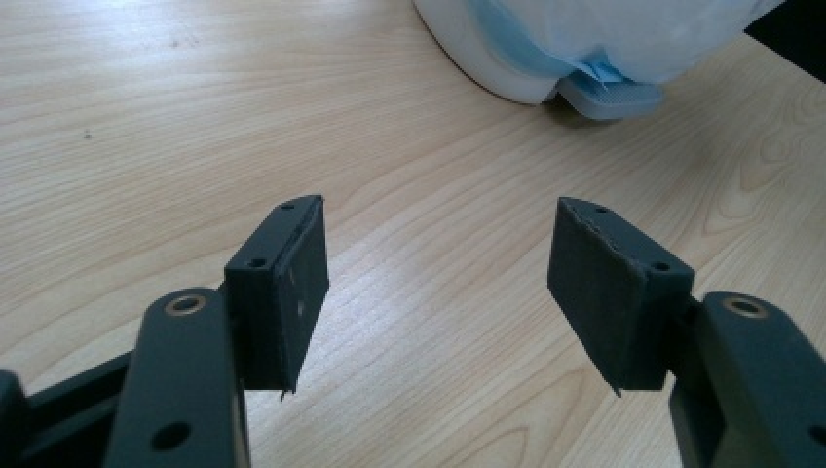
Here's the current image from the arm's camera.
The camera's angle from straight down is 38°.
